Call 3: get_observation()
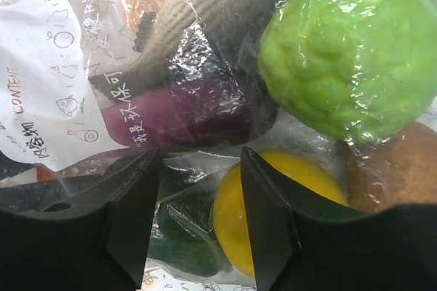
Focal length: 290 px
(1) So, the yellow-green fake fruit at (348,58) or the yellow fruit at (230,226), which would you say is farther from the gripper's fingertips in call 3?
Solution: yellow-green fake fruit
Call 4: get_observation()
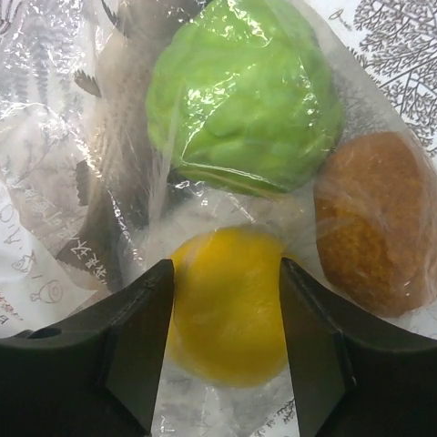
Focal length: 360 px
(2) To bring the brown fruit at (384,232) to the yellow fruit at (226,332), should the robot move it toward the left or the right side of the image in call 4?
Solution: left
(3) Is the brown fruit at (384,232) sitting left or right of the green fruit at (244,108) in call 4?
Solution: right
